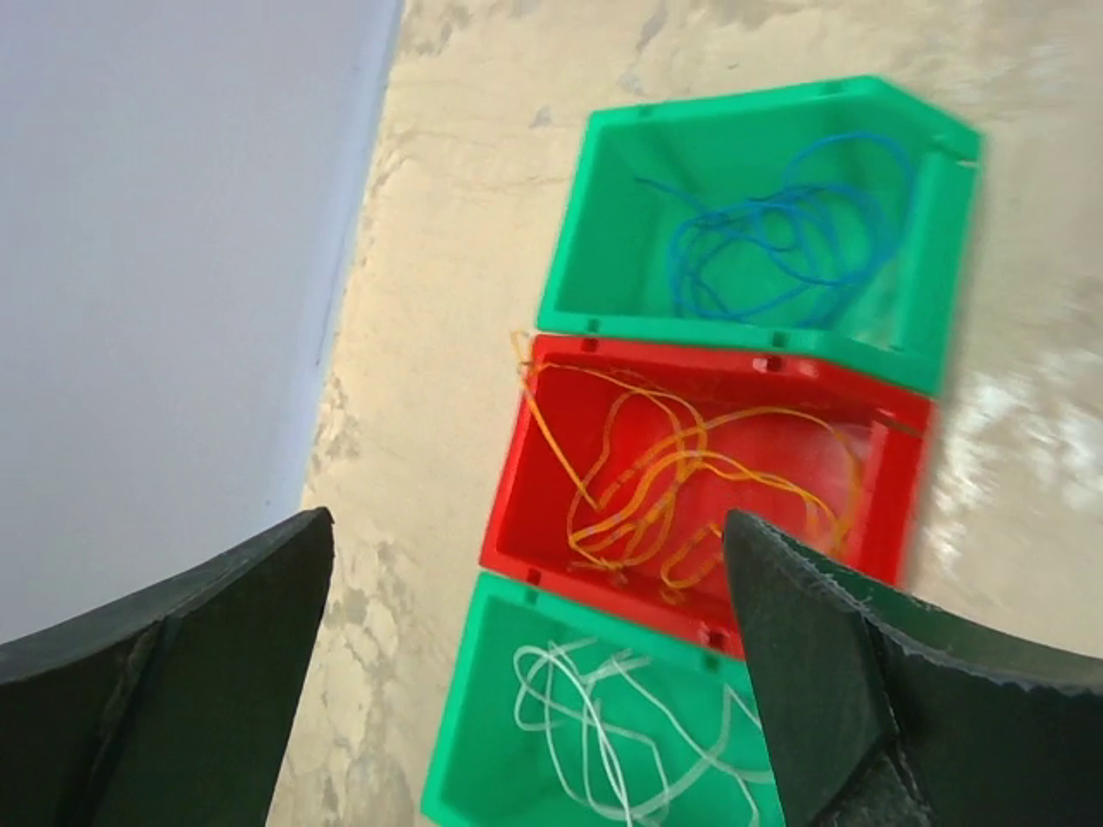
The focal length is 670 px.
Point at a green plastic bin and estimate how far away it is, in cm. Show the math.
Pixel: (721, 150)
Edge pixels: (574, 182), (963, 246)
Size in the image = √((963 - 574)² + (246 - 182)²) = 394 px
True size ≈ 18.3 cm
Distance = focal length × true size / size in the image = 670 × 18.3 / 394 = 31.1 cm
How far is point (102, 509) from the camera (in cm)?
45.7
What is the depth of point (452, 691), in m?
0.325
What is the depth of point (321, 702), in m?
0.479
